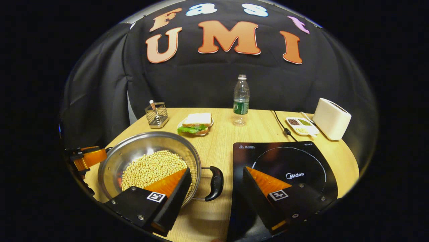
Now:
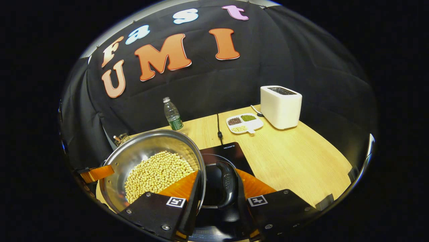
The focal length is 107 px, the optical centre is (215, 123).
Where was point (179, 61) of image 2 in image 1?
[248, 46]
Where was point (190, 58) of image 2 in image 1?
[260, 48]
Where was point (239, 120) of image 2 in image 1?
[297, 123]
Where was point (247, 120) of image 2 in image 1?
[304, 124]
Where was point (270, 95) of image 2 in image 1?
[331, 107]
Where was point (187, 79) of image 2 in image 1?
[252, 67]
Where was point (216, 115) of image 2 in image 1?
[271, 112]
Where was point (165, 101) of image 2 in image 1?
[240, 78]
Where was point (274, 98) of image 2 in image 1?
[334, 111]
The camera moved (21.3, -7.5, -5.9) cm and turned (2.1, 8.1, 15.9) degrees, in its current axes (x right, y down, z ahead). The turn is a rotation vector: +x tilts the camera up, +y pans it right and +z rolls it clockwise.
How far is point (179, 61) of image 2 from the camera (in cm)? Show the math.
In image 1: (248, 46)
Lens distortion: too large to triangulate
Depth: about 52.6 cm
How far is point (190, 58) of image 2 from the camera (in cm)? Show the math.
In image 1: (260, 48)
Lens distortion: too large to triangulate
Depth: about 52.9 cm
